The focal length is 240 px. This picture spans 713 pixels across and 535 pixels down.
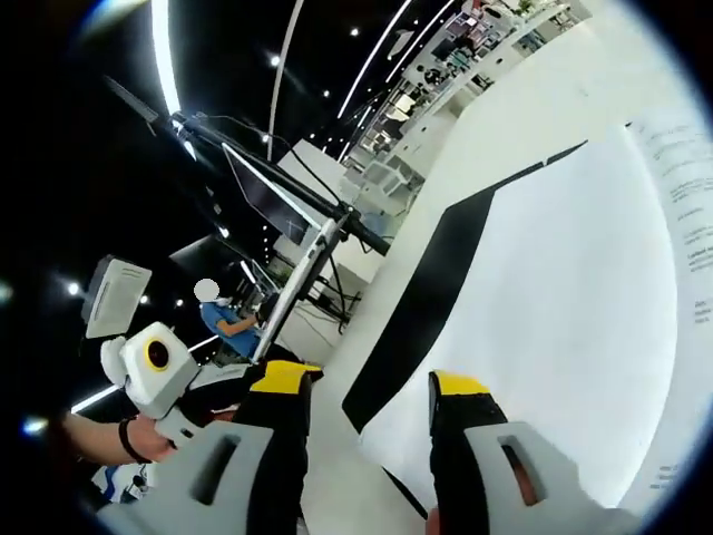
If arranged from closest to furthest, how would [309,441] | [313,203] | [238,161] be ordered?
1. [309,441]
2. [238,161]
3. [313,203]

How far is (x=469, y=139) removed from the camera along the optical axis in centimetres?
44.5

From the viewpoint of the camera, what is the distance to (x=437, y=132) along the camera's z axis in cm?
201.4

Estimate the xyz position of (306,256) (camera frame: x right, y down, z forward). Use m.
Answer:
(-0.091, -0.025, 0.360)

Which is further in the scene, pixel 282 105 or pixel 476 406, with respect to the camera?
pixel 282 105

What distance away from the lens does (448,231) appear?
0.30 m

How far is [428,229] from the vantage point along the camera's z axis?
1.199ft

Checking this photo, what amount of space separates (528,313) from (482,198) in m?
0.19

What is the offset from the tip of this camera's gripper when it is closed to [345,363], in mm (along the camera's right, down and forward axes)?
(-33, 73, 206)

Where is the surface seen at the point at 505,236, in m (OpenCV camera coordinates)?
(0.127, -0.033, 0.186)

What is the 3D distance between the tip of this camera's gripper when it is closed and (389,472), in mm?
93

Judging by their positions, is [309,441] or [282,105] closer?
[309,441]

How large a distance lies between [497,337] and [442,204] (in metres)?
0.29

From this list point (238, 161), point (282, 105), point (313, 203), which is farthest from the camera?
point (282, 105)

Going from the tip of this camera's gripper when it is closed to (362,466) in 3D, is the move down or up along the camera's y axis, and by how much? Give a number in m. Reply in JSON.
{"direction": "down", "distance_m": 0.111}

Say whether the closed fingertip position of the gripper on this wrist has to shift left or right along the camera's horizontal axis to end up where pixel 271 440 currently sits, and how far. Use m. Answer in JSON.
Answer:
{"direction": "left", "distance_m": 0.031}

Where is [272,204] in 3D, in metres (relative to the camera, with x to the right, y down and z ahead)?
(-0.183, -0.134, 0.427)

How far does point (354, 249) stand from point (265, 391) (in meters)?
1.89

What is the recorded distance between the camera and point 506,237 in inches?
7.19

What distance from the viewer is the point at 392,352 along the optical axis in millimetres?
243

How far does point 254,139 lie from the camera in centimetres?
319.5

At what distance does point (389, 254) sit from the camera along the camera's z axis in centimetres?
46.7

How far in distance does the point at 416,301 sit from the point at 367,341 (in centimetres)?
9.8

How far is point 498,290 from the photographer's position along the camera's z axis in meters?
0.16

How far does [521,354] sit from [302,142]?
530.8cm

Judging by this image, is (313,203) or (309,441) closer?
(309,441)

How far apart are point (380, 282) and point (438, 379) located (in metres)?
0.32
